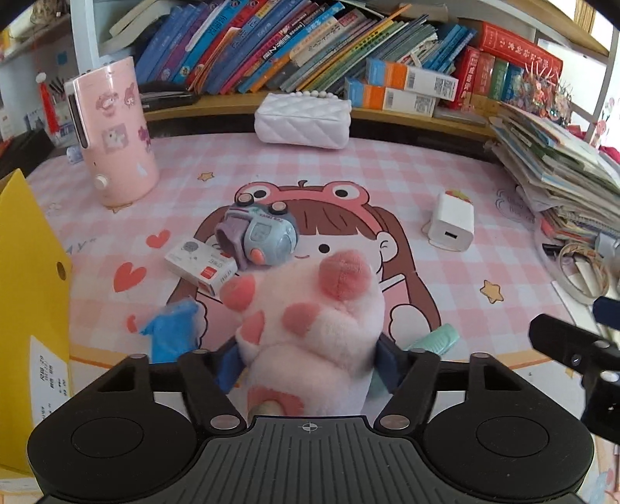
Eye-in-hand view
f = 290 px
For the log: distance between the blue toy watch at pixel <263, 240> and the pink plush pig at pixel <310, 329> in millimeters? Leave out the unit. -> 106
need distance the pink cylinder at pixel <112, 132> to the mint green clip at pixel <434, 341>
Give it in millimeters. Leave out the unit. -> 333
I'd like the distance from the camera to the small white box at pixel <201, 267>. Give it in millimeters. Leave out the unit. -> 204
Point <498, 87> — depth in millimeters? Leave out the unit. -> 415
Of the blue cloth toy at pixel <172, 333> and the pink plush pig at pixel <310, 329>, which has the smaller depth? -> pink plush pig
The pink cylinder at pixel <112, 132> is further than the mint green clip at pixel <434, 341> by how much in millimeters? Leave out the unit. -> 50
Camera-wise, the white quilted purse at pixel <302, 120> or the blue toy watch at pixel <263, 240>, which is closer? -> blue toy watch
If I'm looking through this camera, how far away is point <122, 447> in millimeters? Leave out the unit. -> 44
